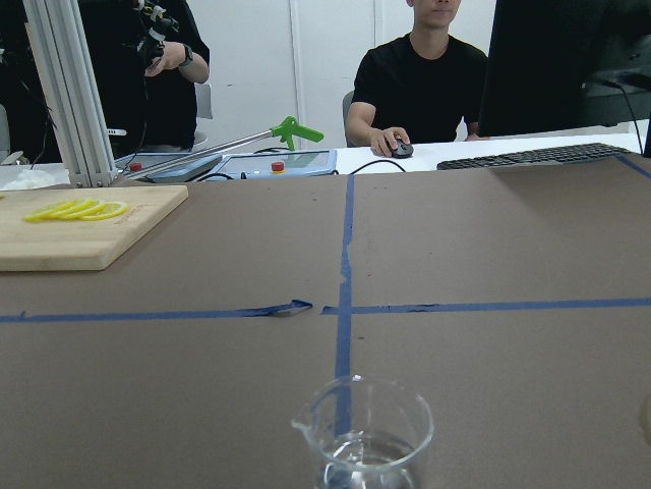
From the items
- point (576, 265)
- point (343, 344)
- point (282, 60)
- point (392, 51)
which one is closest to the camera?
point (343, 344)

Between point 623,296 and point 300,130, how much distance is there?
1012 millimetres

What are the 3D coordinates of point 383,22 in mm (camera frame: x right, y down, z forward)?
(289, -1110, 2376)

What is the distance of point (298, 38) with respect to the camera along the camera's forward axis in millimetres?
2416

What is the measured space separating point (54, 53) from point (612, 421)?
2.488 ft

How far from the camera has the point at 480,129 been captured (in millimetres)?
763

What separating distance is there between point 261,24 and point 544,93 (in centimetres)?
197.8

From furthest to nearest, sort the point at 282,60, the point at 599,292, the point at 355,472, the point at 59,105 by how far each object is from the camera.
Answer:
1. the point at 282,60
2. the point at 59,105
3. the point at 599,292
4. the point at 355,472

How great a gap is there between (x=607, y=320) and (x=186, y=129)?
1.64 metres

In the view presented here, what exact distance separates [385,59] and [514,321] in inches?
58.35

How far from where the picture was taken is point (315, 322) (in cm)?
35.5

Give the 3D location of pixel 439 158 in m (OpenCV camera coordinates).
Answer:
(0.295, -0.220, 1.226)

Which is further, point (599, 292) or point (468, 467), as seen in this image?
point (599, 292)

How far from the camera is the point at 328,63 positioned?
2460mm

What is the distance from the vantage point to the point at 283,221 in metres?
0.56

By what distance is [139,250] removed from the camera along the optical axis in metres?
0.51

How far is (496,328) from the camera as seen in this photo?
33.4 cm

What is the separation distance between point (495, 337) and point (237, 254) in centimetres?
26.6

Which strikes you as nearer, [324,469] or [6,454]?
[324,469]

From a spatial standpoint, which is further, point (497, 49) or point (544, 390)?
point (497, 49)

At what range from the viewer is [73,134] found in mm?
697

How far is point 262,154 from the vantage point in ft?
4.10

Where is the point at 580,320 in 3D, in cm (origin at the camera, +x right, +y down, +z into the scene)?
(18.2, 5.6, 33.7)
